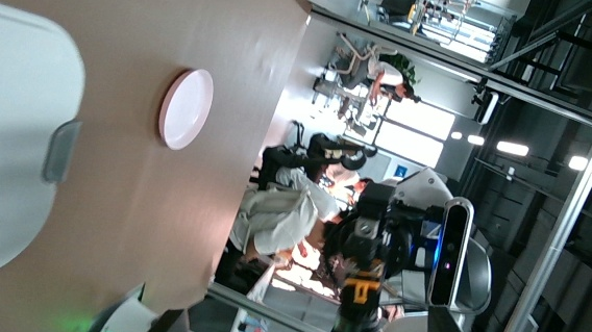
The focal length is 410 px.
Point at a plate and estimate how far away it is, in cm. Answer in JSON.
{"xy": [186, 105], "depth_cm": 88.8}
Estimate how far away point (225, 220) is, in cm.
156.3
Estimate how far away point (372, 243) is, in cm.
43.2
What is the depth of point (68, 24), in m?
0.524
